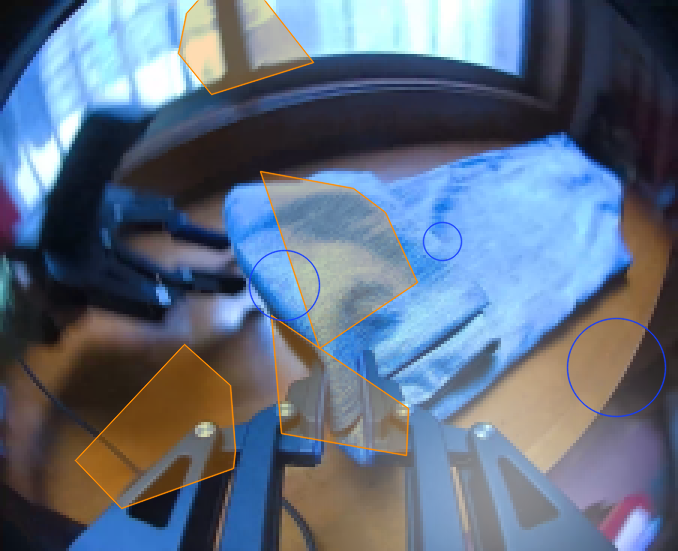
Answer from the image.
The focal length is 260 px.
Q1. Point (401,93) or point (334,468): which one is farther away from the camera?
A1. point (401,93)

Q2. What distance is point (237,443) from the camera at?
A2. around 6.5 centimeters

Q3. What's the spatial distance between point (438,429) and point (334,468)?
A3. around 13.4 centimeters

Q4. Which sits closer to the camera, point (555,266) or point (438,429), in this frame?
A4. point (438,429)

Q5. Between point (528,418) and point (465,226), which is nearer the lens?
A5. point (528,418)

